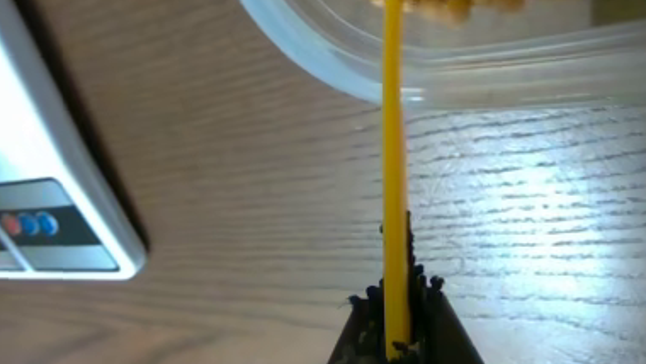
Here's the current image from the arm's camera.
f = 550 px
Next: depth of pixel (109, 53) minus depth of pixel (451, 121). [cm]
By about 5.2 centimetres.
